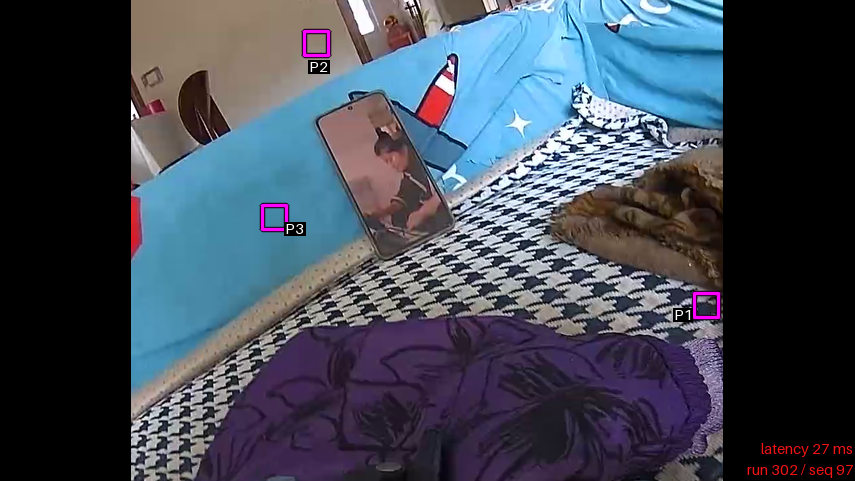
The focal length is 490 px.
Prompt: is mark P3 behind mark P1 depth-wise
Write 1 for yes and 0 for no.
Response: 1

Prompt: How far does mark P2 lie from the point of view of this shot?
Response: Around 366.3 centimetres

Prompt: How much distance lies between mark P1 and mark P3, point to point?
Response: Around 37.7 centimetres

